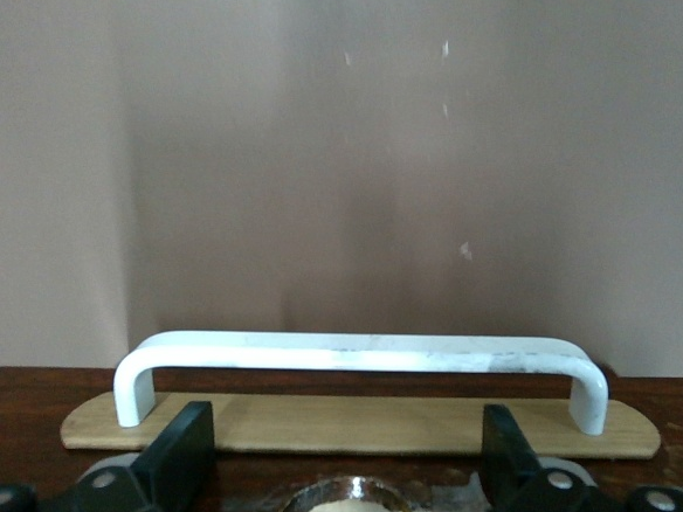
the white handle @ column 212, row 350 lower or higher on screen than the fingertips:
higher
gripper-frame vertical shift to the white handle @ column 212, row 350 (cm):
up by 2.6
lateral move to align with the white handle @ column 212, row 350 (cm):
left by 5.2
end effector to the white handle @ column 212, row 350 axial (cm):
0.9
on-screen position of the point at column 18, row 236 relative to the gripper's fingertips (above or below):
above
